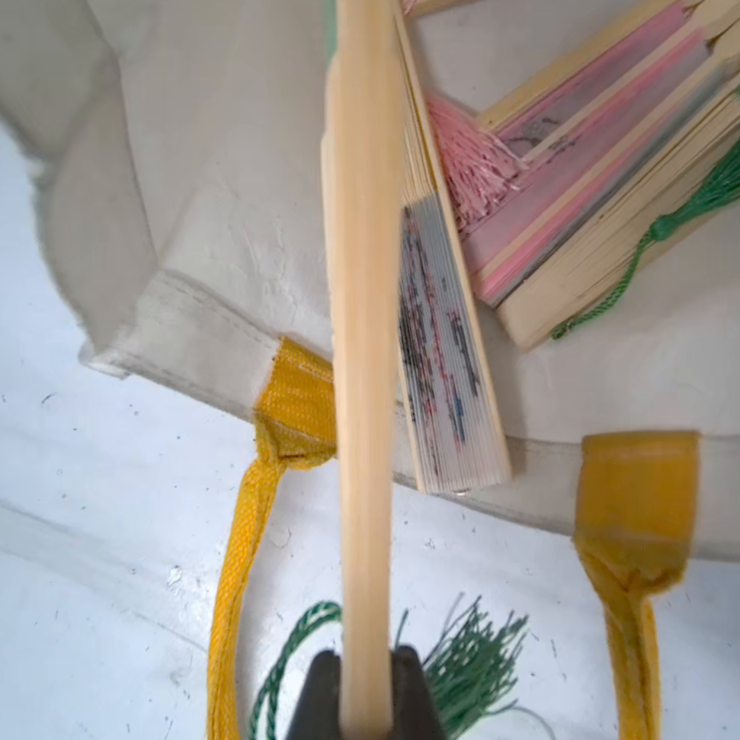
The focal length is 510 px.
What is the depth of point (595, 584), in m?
0.198
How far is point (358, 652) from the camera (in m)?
0.075
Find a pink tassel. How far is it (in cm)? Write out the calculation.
Location: (479, 164)
Edge pixels: (443, 163), (507, 147)
Size in the image = √((507 − 443)² + (163 − 147)²) = 66 px
Physical size ≈ 2.4 cm
Depth = focal length × physical size / size in the image = 510 × 2.4 / 66 = 18.5 cm
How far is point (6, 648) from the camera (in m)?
0.229
